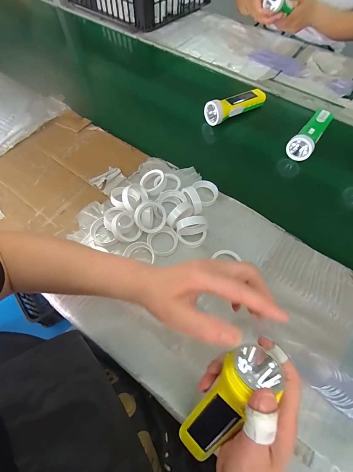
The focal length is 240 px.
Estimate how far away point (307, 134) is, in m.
0.541
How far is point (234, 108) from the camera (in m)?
0.584
